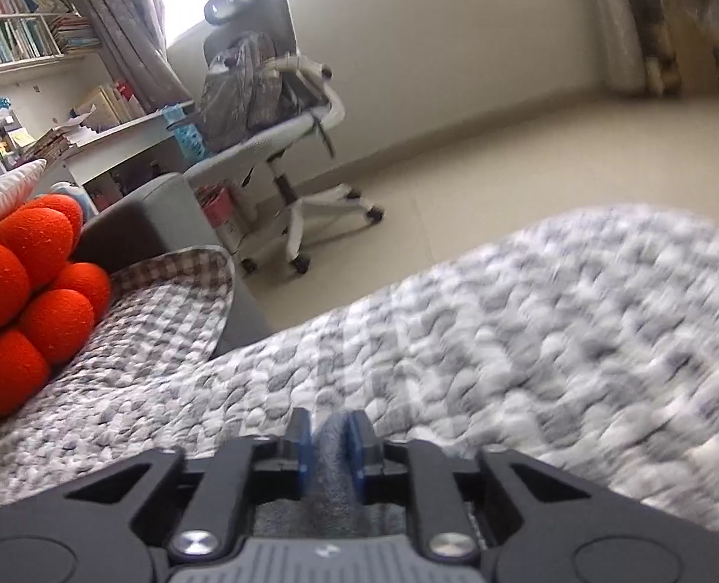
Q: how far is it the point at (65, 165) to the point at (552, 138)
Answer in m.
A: 1.746 m
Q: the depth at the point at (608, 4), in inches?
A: 56.3 in
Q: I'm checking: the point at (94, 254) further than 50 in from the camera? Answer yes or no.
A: no
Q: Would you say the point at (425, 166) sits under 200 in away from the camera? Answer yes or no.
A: yes
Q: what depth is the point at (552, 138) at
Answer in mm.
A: 1585 mm
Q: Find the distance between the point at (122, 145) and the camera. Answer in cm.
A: 129.0 cm
